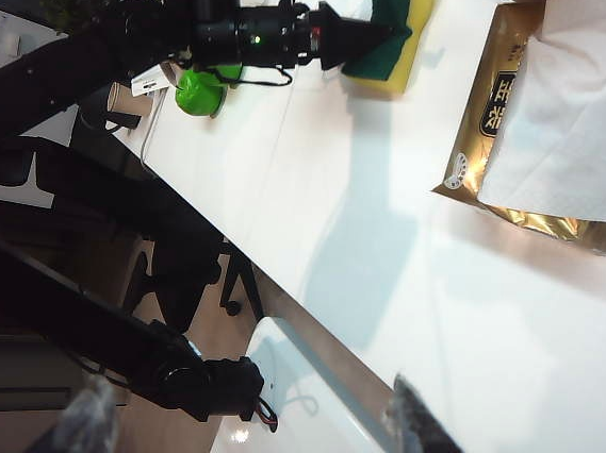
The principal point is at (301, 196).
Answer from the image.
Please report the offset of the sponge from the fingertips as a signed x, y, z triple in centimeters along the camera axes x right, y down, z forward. (10.6, -21.9, 36.9)
